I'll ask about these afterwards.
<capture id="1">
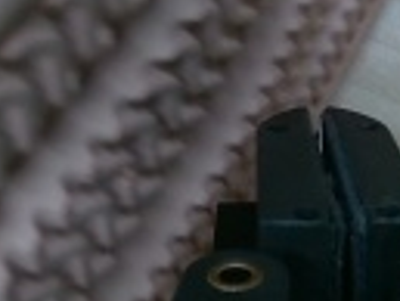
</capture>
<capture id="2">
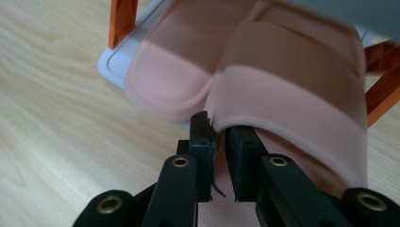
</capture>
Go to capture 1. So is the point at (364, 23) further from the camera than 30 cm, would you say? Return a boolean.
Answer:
false
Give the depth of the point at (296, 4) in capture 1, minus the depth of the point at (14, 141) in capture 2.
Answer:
-6.5 cm
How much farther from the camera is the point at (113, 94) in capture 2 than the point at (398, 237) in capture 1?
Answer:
13.9 cm
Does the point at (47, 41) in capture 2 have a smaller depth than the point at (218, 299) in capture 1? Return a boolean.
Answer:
false
